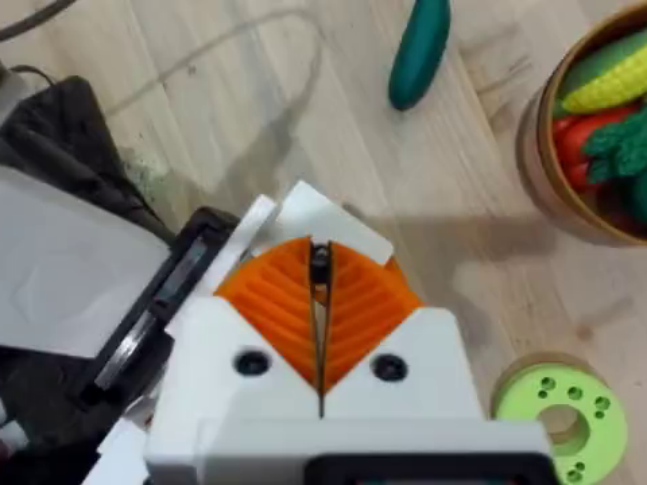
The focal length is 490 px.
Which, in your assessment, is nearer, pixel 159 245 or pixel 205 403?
pixel 205 403

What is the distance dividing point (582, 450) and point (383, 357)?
31.9 centimetres

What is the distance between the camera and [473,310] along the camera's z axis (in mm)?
386

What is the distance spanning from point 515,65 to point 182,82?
26.4 centimetres

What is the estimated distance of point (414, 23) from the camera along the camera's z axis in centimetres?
35.4

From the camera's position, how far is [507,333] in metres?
0.38

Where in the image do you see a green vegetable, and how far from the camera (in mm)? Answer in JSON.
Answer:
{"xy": [421, 50], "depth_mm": 350}

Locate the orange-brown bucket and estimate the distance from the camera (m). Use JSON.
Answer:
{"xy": [574, 202], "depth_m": 0.283}

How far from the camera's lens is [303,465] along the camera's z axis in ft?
0.30

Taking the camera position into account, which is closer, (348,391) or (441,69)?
(348,391)

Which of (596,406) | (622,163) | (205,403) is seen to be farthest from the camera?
(596,406)

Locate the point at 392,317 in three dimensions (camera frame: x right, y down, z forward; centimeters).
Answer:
(1.9, 2.0, 13.5)

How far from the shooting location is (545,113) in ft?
0.94

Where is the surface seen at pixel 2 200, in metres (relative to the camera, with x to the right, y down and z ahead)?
(-0.097, -0.013, 0.146)

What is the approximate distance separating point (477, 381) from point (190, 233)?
0.28 m

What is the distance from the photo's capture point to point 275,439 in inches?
3.66

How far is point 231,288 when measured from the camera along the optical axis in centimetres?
14.3

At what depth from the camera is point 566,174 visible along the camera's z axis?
322 millimetres

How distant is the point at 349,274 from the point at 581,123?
0.23 m
